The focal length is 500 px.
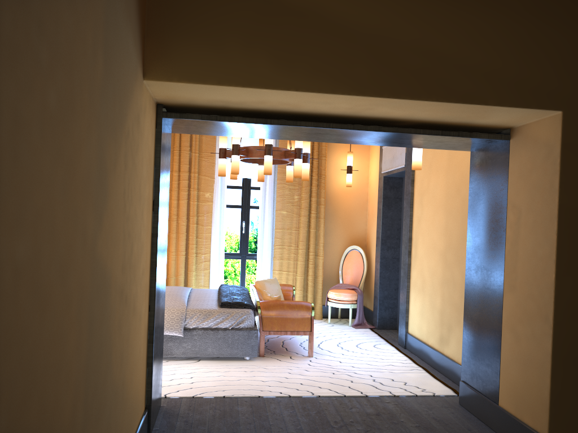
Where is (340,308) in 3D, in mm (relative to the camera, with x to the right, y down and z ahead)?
(785, 1243, 7605)

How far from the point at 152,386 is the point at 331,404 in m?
1.50

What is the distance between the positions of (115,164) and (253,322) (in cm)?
336

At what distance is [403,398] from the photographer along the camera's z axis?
168 inches

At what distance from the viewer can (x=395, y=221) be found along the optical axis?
7.06 m

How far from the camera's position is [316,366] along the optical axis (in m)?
5.06

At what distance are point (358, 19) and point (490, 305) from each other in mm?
2294

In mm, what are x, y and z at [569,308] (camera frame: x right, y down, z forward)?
(1723, 498, 3071)

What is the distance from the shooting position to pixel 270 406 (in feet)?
13.0

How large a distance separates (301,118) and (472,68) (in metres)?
1.18

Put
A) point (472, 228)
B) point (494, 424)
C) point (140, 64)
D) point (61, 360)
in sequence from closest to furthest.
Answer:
point (61, 360) < point (140, 64) < point (494, 424) < point (472, 228)

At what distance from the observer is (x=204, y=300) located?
218 inches

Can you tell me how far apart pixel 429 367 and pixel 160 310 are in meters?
3.03

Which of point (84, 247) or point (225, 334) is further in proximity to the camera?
point (225, 334)

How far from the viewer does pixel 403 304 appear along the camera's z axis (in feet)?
19.9

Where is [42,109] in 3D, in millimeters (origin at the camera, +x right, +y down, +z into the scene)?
(-620, -296, 1260)

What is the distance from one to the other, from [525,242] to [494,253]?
1.29 ft

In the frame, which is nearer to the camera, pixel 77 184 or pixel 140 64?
pixel 77 184

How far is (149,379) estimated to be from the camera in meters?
3.29

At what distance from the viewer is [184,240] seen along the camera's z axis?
727 centimetres

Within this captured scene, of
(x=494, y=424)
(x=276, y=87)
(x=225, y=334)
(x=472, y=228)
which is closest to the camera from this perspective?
(x=276, y=87)

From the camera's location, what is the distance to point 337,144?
25.5 feet

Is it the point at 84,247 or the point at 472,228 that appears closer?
the point at 84,247
